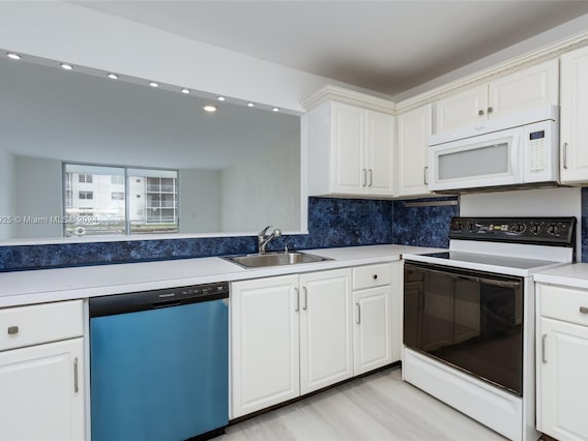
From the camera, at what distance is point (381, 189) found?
2.49 m

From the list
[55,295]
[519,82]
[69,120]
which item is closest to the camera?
[55,295]

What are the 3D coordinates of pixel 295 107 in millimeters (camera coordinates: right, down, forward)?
(13, -925, 2453)

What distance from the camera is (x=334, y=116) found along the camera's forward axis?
2263 mm

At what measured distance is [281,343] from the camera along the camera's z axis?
1.76 metres

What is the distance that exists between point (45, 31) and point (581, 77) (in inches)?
111

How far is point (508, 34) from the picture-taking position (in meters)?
2.00

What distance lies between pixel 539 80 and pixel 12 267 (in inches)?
122

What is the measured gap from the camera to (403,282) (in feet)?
7.17

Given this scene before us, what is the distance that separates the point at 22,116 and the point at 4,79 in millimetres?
1232

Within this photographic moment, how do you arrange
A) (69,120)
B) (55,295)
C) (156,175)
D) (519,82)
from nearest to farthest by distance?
(55,295), (519,82), (69,120), (156,175)

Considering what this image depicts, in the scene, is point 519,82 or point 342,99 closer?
point 519,82

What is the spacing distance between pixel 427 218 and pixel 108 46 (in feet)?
8.68

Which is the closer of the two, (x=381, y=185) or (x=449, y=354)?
(x=449, y=354)

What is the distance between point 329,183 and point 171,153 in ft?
14.8

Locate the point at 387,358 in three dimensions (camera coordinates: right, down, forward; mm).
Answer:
(689, 1016, 2206)

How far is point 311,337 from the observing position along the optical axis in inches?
73.6

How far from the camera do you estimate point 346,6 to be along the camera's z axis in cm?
172

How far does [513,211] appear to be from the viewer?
2.07 m

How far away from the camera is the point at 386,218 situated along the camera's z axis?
3023 mm

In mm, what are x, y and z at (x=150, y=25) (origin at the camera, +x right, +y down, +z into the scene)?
(-896, -1220, 1885)

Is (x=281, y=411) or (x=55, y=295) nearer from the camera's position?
(x=55, y=295)

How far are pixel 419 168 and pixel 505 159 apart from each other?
0.65m
